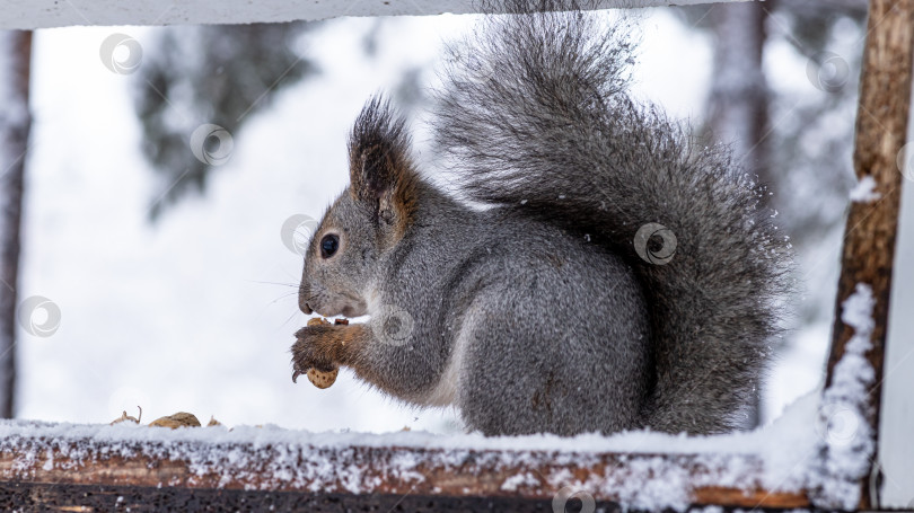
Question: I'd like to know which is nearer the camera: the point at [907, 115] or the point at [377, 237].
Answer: The point at [907, 115].

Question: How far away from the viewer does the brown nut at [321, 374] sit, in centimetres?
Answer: 53.3 centimeters.

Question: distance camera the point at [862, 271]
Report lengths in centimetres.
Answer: 38.3 centimeters.

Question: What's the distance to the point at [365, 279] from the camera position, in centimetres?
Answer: 53.5 centimeters.

